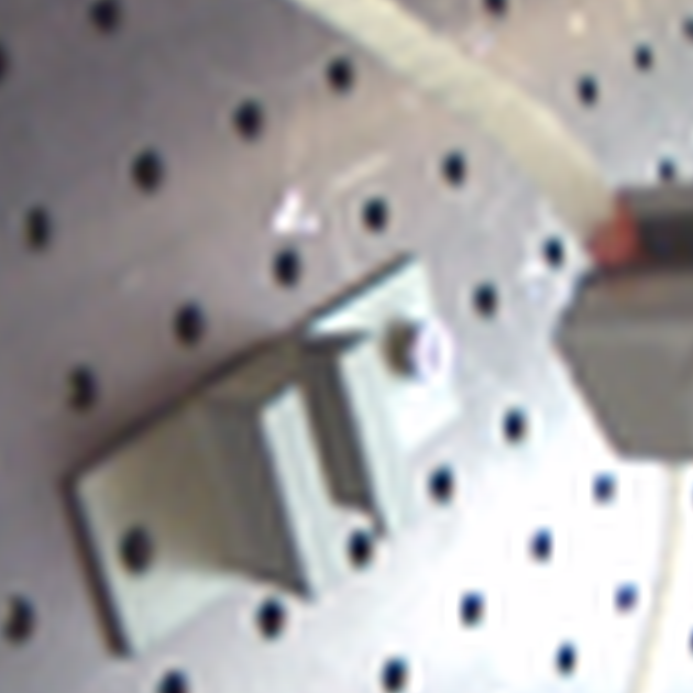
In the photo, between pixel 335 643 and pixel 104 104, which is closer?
pixel 104 104

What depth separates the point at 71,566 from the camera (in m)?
0.216

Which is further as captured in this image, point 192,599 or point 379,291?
point 379,291

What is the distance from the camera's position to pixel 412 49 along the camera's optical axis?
0.146 m

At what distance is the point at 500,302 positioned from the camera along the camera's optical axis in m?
0.277

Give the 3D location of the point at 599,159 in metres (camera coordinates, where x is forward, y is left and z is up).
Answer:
(0.297, -0.066, 0.037)

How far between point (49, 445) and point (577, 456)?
0.458ft

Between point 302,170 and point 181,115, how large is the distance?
1.17 inches

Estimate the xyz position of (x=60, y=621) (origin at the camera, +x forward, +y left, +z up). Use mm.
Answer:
(215, 55, -40)

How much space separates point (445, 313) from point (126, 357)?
0.080 m

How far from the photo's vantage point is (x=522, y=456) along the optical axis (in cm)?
28.1

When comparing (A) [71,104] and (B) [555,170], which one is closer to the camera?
(B) [555,170]

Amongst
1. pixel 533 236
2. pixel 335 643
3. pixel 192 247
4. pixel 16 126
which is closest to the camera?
pixel 16 126

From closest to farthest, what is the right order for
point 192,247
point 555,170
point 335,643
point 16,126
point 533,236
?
point 555,170 < point 16,126 < point 192,247 < point 335,643 < point 533,236

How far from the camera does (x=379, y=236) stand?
10.09 inches

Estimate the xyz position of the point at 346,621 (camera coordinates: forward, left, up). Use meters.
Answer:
(0.252, 0.000, -0.045)

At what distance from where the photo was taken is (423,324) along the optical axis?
253 millimetres

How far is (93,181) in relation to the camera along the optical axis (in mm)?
218

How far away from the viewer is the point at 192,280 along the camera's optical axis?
231 mm

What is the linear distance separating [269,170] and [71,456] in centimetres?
6.1

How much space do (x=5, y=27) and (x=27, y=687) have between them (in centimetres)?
9.4

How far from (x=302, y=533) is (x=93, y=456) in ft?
0.139

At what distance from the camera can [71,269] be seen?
0.216 meters
